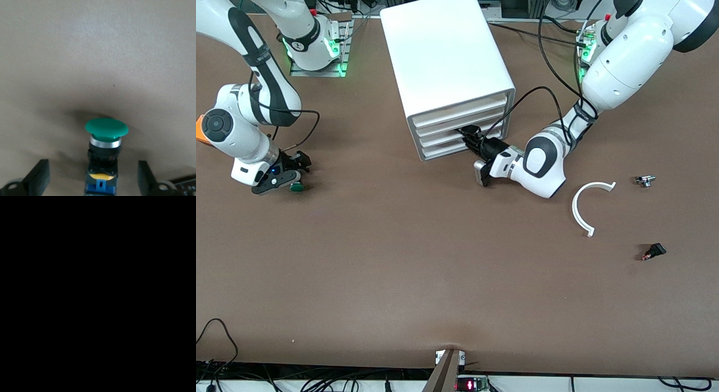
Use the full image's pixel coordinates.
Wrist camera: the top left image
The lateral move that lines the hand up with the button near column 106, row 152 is 1cm to the right.
